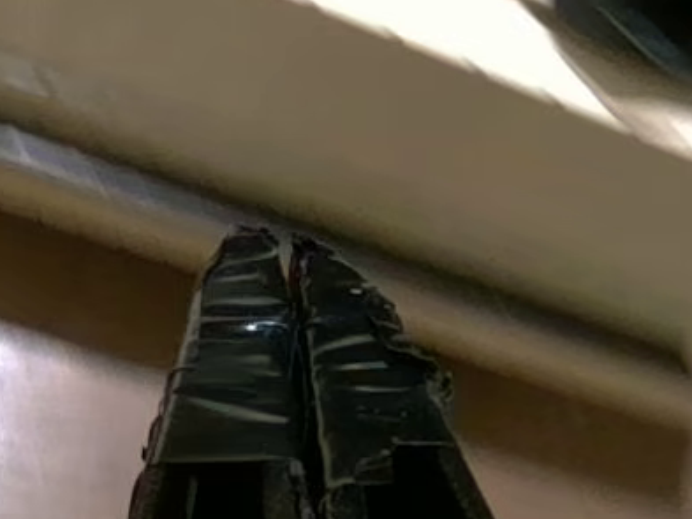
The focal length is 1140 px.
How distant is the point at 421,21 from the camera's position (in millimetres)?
286

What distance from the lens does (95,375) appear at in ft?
2.114

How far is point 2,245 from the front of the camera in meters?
0.635

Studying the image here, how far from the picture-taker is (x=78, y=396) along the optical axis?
0.639 meters

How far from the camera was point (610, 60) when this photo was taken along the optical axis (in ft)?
0.989

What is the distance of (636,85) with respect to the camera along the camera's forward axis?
30.6 centimetres

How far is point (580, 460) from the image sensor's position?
2.503 feet

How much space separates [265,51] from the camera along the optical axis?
0.306 meters
